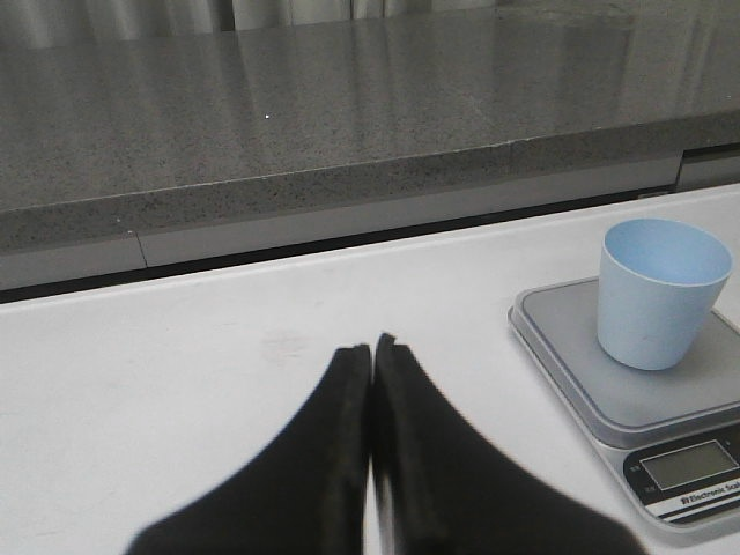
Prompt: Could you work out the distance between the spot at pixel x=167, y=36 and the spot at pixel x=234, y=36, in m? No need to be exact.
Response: 0.12 meters

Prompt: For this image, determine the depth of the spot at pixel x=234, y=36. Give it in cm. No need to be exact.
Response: 99 centimeters

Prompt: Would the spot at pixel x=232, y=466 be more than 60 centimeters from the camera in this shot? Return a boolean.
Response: false

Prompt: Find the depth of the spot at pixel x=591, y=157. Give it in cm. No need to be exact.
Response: 60 centimeters

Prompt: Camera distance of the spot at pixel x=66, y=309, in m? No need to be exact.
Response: 0.53 meters

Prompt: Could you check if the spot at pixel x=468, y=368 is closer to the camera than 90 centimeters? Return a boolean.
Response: true

